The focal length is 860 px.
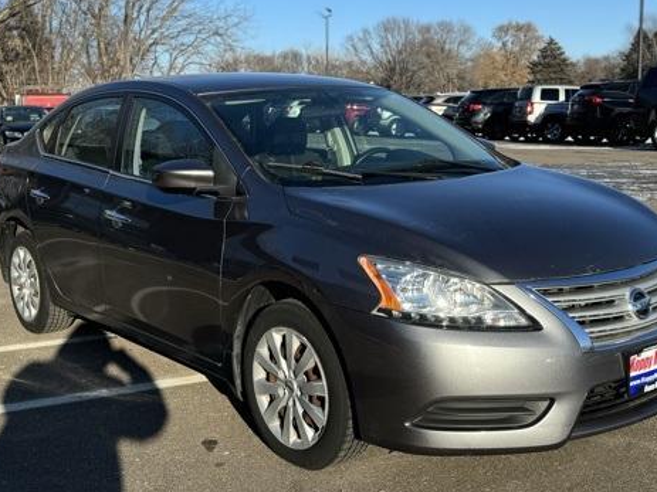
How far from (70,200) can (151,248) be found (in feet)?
3.31

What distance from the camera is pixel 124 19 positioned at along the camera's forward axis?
4593 centimetres

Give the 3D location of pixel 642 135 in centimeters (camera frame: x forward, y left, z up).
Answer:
(2050, -748, 264)

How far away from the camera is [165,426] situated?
4.08 metres

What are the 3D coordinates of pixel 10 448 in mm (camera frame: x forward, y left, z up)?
(3864, 1436, -917)

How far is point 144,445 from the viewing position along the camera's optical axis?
3.86 metres

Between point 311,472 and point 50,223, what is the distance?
2.54 metres

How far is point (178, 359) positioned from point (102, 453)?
2.10 ft

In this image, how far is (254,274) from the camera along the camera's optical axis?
143 inches

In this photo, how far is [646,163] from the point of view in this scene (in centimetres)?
1634

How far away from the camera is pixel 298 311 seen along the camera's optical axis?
11.3 ft

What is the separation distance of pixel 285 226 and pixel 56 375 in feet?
6.69

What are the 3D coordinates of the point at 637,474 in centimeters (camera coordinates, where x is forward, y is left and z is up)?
(347, -125, -92)

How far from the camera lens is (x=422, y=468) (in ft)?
11.8

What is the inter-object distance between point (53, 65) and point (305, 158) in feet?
173

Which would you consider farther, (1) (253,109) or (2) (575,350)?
(1) (253,109)

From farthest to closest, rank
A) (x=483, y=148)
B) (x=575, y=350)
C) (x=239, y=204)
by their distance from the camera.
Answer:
(x=483, y=148) → (x=239, y=204) → (x=575, y=350)

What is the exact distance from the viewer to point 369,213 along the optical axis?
11.3 feet

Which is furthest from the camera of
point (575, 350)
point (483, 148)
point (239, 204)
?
point (483, 148)

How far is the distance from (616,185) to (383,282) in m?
10.6

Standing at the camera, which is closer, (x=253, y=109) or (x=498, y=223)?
(x=498, y=223)

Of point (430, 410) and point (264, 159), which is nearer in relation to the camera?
point (430, 410)

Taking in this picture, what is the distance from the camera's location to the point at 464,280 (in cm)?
313
